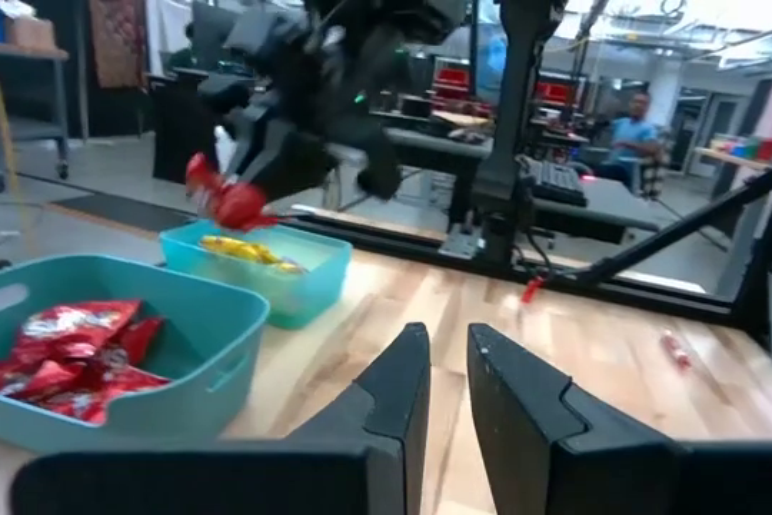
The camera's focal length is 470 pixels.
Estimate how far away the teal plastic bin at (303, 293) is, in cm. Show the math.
Real size ≈ 19.7 cm
Opposite edges: (163, 248), (341, 291)
Size in pixels = √((341 − 163)² + (291 − 248)²) = 183 px
Depth = focal length × real size ÷ size in pixels = 470 × 19.7 ÷ 183 = 50.6 cm
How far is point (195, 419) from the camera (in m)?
0.284
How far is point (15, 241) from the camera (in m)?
2.618
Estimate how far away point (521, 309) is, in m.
0.611
